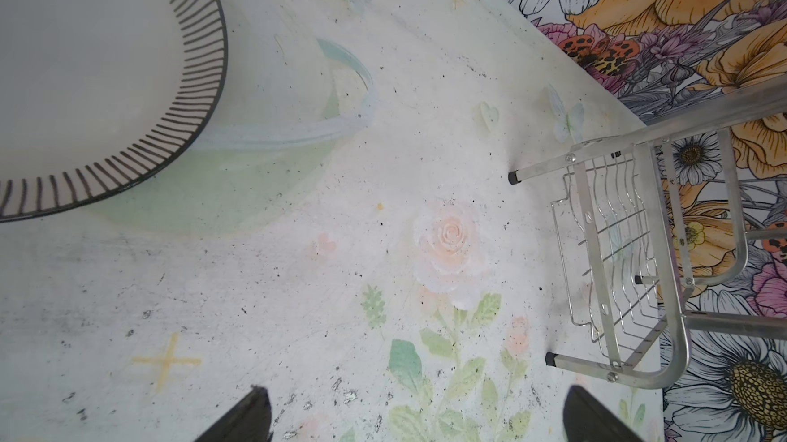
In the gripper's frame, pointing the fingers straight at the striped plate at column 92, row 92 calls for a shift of 18.7 centimeters to the left and 7.8 centimeters up.
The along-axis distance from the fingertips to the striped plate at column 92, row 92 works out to 13.2 centimeters.
